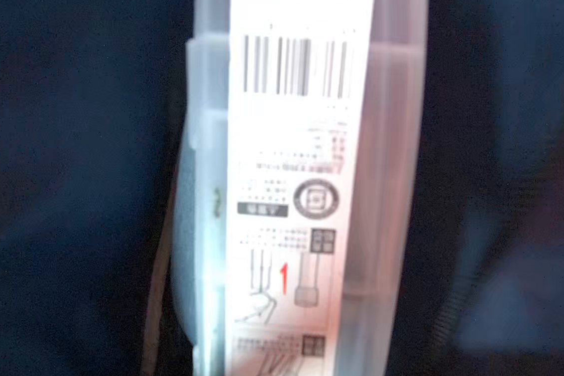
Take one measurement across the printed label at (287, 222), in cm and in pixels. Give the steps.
Physical size ~ 2.3 cm
Edges: (227, 218), (348, 226)
Size in the image = sqrt((348 - 227)**2 + (226 - 218)**2) = 121 px
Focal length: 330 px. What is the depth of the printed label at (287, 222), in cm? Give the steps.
Distance = focal length * physical size / size in the image = 330 * 2.3 / 121 = 6.3 cm
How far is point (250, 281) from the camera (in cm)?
6.5
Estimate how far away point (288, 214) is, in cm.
6.3
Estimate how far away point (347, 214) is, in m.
0.064
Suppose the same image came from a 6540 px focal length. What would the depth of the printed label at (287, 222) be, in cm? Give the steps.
Distance = focal length * physical size / size in the image = 6540 * 2.3 / 121 = 124.3 cm
